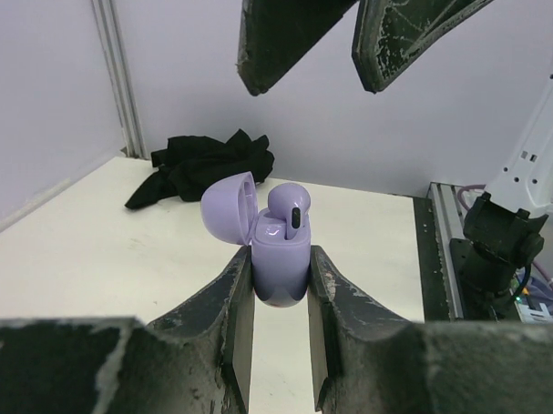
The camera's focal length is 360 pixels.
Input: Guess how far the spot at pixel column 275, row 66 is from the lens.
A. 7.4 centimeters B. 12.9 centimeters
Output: B
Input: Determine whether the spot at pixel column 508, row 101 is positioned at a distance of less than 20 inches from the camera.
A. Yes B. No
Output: B
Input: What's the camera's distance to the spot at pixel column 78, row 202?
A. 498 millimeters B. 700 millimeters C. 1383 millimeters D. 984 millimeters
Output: B
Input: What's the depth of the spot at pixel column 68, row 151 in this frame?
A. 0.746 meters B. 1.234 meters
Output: A
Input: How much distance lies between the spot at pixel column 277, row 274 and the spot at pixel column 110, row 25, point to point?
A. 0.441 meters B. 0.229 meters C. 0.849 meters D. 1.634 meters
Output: C
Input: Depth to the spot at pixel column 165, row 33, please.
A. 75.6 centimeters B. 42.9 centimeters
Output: A
